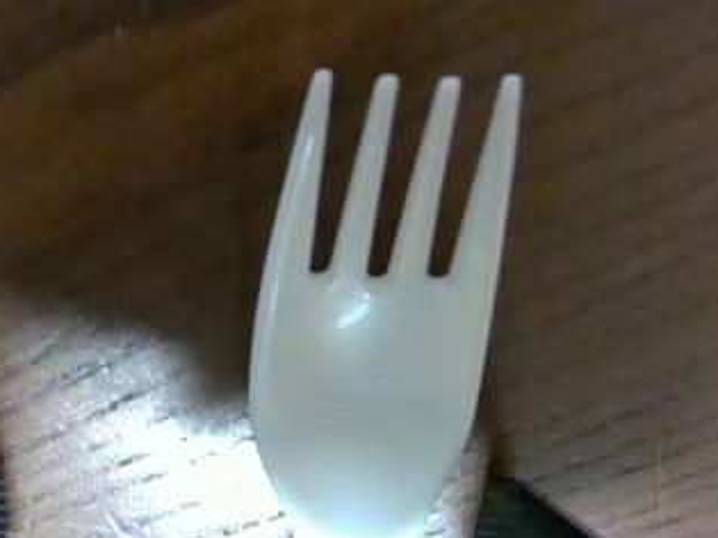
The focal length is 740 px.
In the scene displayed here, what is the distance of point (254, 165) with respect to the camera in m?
0.078

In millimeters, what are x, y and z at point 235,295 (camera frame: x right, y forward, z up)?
(-14, 83, -3)

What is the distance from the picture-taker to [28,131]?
0.073 metres

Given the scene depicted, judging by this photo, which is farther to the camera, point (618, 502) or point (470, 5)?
point (618, 502)

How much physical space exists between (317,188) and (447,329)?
2.2cm

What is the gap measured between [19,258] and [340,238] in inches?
1.42

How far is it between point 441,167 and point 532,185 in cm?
1.0

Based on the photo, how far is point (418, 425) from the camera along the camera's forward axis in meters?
0.087

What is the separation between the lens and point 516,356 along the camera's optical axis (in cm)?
9.1

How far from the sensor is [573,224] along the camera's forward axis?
0.085 meters

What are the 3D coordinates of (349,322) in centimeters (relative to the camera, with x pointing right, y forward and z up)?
(-0.1, 8.3, -0.6)

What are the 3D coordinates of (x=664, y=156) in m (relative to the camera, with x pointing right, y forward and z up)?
(0.031, 0.083, 0.012)

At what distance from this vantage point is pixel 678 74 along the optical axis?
0.260 ft

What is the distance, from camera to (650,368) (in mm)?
93

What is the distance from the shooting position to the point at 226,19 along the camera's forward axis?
0.234ft

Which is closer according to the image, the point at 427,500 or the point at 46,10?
the point at 46,10

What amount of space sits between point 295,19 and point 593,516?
0.074 meters

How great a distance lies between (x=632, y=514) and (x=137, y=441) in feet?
0.211

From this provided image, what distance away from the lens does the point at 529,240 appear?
0.085m

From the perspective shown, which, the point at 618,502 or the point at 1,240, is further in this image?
the point at 618,502
